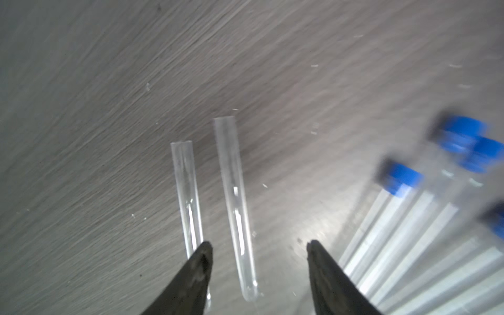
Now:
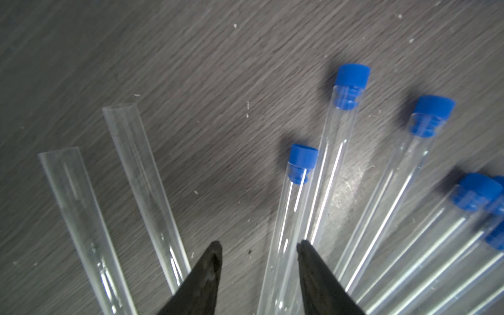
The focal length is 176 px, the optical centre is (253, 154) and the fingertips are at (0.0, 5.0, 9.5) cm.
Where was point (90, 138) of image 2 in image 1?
[198, 135]
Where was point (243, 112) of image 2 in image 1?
[311, 130]
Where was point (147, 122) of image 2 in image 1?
[238, 130]
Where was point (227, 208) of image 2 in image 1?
[288, 202]
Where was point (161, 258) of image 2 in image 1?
[233, 230]
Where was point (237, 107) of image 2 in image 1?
[308, 126]
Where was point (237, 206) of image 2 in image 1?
[296, 202]
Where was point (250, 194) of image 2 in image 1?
[307, 195]
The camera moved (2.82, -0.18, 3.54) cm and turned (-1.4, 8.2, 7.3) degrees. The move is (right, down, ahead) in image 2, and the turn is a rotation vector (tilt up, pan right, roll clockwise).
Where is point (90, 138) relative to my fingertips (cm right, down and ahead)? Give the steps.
In image 1: (198, 135)
Lens distortion: small
With the camera's turn undone = (198, 135) rotated by (1.4, -8.2, -7.3) degrees = (166, 139)
Shift in x = 166 - 90 = 76 px
Pixels from centre = 166 - 253 = -87 px
Depth = (focal length * move right - pixels from centre * move ahead) / shift = (176 * 2.82 - (-87) * 3.54) / 76 = (496.32 - (-307.98)) / 76 = 804.3 / 76 = 10.6 cm
Right of the camera = (x - centre x) * depth / focal length = (90 - 253) * 10.6 / 176 = -9.8 cm
Down from the camera = (y - centre y) * depth / focal length = (138 - 154) * 10.6 / 176 = -1.0 cm
Offset = (right, down, depth) - fingertips = (-9.8, -1.0, 10.6) - (0.0, 5.0, 9.5) = (-9.8, -6.0, 1.1) cm
Would the fingertips close on that exact spot? no
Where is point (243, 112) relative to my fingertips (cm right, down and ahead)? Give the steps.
In image 1: (311, 130)
Lens distortion: small
With the camera's turn undone = (311, 130) rotated by (1.4, -8.2, -7.3) degrees = (281, 121)
Shift in x = 281 - 243 = 38 px
Pixels from centre = 281 - 253 = 28 px
Depth = (focal length * move right - pixels from centre * move ahead) / shift = (176 * 2.82 - 28 * 3.54) / 38 = (496.32 - 99.12) / 38 = 397.2 / 38 = 10.5 cm
Right of the camera ~ -0.6 cm
Down from the camera ~ -2.3 cm
Offset = (right, down, depth) - fingertips = (-0.6, -2.3, 10.5) - (0.0, 5.0, 9.5) = (-0.6, -7.3, 1.0) cm
Would the fingertips close on that exact spot? no
